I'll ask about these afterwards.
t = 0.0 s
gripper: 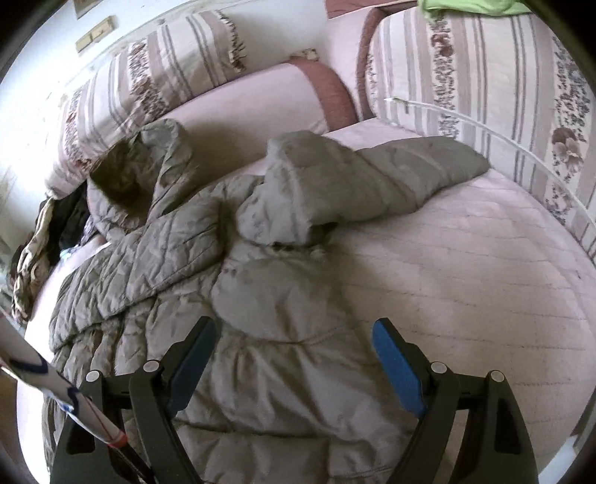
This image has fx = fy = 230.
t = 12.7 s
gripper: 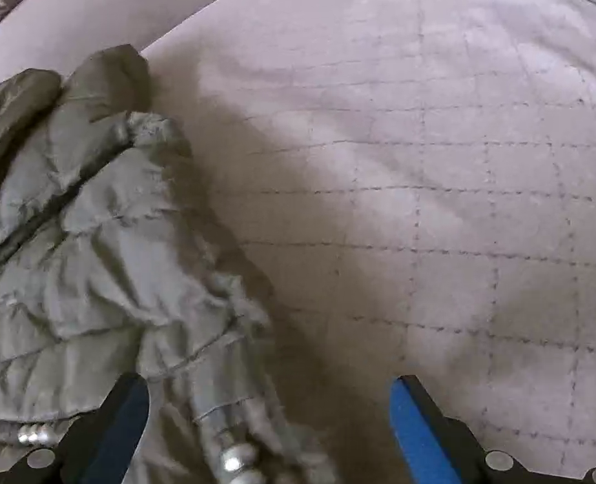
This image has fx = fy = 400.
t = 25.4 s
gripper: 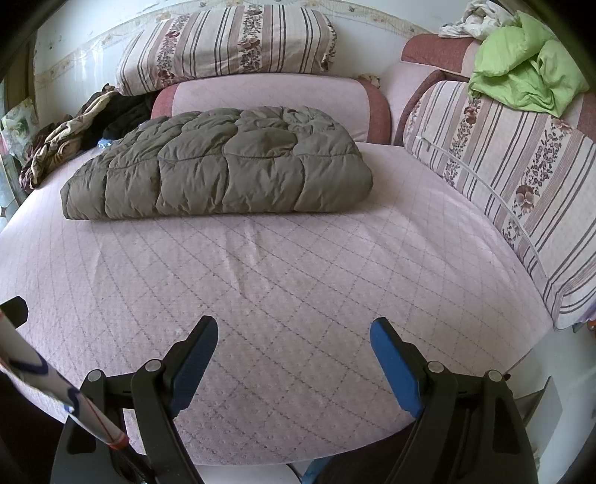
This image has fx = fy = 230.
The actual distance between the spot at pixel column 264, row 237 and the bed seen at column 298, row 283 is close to 85 millimeters.
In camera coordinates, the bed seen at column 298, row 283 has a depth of 243 millimeters.
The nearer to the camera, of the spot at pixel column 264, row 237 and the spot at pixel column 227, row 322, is the spot at pixel column 227, row 322.
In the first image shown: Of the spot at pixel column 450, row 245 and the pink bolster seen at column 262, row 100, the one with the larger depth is the pink bolster seen at column 262, row 100.
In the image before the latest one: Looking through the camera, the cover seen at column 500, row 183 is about 180 millimeters away.
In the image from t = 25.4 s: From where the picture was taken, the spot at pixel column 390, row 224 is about 330 millimeters away.
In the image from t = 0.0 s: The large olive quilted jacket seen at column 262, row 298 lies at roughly 195 millimeters from the camera.
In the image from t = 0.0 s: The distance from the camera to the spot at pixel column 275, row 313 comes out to 181 millimeters.
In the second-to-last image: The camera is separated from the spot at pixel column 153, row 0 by 512 millimeters.
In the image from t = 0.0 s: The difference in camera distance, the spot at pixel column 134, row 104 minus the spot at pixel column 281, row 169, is 111 millimeters.
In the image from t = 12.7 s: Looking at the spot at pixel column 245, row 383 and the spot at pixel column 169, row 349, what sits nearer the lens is the spot at pixel column 245, row 383.
